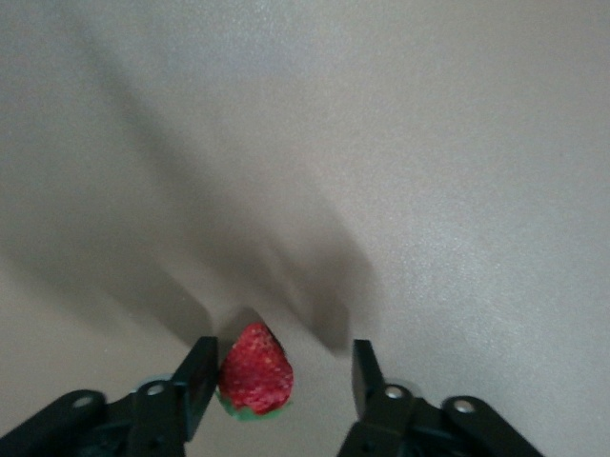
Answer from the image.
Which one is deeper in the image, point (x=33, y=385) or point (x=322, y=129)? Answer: point (x=33, y=385)
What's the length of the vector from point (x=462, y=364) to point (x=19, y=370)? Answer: ~20.0 cm
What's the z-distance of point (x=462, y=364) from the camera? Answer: ~16.5 cm
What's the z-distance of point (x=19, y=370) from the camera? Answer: ~16.6 cm
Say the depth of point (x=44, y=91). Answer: ~13.9 cm
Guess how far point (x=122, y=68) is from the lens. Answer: ~13.7 cm
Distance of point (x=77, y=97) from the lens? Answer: ~13.9 cm
